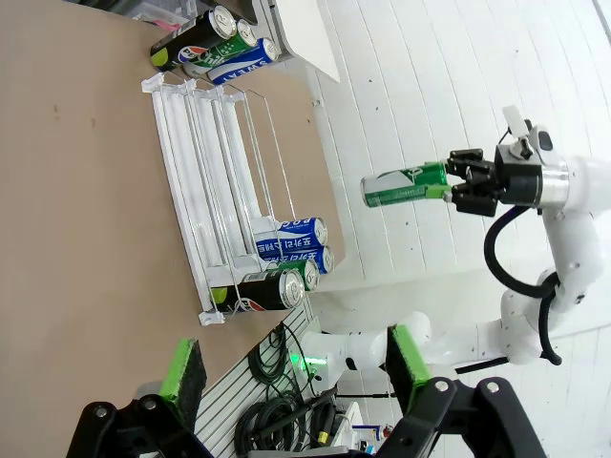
> What distance is the spot at (552,241) from the camera at, in centimetres?
46.9 cm
> What distance is the spot at (307,348) from the camera at, in centimetres?
101.2 cm
> What distance is the spot at (285,385) from the camera at, in centimetres?
93.1 cm
